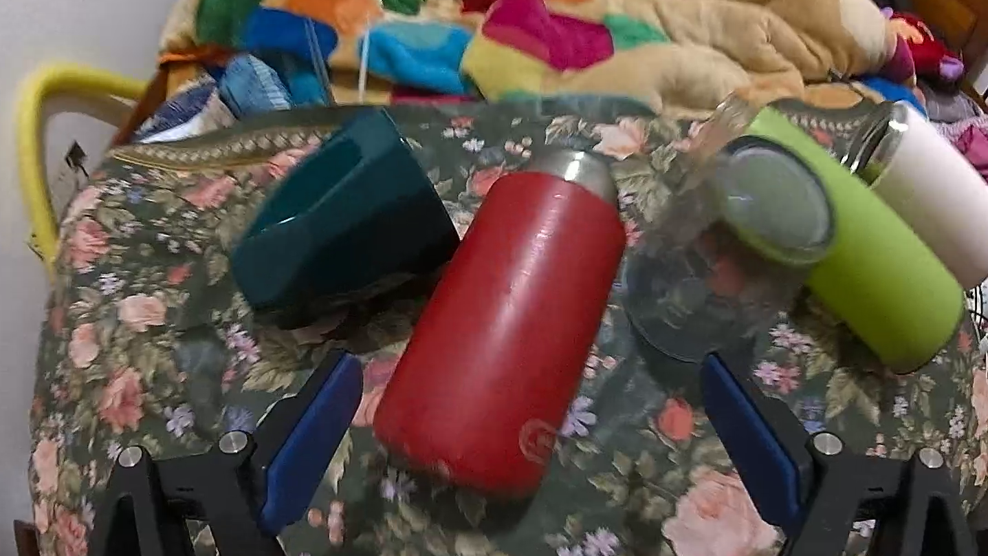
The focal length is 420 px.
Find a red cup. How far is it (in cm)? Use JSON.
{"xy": [509, 323], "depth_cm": 12.4}
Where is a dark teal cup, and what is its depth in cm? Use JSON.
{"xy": [344, 227], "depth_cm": 13.7}
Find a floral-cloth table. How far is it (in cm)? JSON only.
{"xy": [598, 550], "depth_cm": 13.3}
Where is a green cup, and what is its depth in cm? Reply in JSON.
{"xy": [873, 261], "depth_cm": 15.5}
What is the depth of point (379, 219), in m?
0.140
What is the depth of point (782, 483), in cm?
6.3
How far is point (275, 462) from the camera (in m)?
0.063
